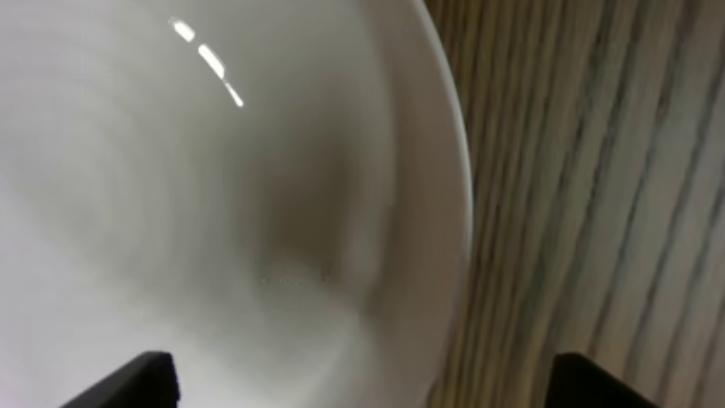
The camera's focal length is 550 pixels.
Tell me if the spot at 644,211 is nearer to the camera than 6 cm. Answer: No.
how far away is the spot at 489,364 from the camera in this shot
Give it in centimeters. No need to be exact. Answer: 14 cm.
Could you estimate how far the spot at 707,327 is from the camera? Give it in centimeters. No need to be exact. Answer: 13 cm.
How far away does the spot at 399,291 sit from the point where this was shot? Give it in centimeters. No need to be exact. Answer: 13 cm.
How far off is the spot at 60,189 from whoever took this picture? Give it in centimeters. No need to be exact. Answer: 12 cm.
